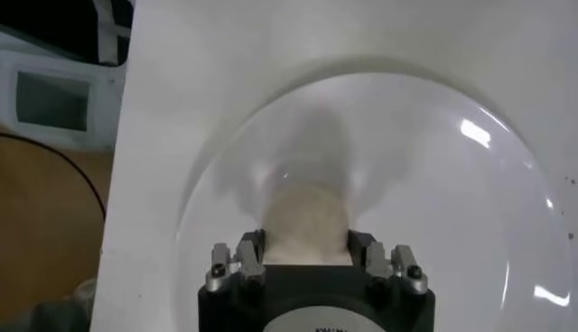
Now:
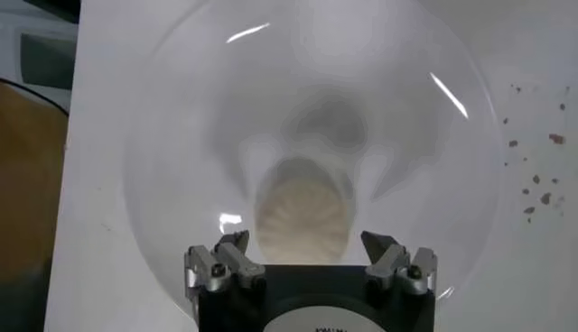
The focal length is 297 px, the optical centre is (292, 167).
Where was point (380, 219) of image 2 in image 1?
[441, 319]
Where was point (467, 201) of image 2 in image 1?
[530, 299]
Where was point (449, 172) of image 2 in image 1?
[510, 268]
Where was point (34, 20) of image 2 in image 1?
[33, 58]
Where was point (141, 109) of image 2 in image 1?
[194, 218]
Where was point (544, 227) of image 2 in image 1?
out of view
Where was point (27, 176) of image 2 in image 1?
[15, 213]
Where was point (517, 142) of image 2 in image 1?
[576, 234]
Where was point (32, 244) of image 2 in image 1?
[18, 287]
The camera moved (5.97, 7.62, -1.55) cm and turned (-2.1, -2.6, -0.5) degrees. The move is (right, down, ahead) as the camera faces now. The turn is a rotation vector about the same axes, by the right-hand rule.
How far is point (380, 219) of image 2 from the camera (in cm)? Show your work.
In image 1: (441, 319)
Lens distortion: small
Without the rotation = (441, 319) rotated by (2.1, 2.6, 0.5) degrees = (454, 310)
Disparity in y = 310 − 219 = 91 px
Pixels from centre = 310 − 167 = 143 px
Depth = (focal length × move down − pixels from centre × move ahead) / disparity = (297 × 7.62 − 143 × (-1.55)) / 91 = (2263.14 − (-221.65)) / 91 = 2484.79 / 91 = 27.3 cm
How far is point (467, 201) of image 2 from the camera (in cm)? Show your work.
In image 1: (530, 299)
Lens distortion: small
Without the rotation = (530, 299) rotated by (2.1, 2.6, 0.5) degrees = (548, 293)
Disparity in y = 293 − 201 = 92 px
Pixels from centre = 293 − 167 = 126 px
Depth = (focal length × move down − pixels from centre × move ahead) / disparity = (297 × 7.62 − 126 × (-1.55)) / 92 = (2263.14 − (-195.3)) / 92 = 2458.44 / 92 = 26.7 cm
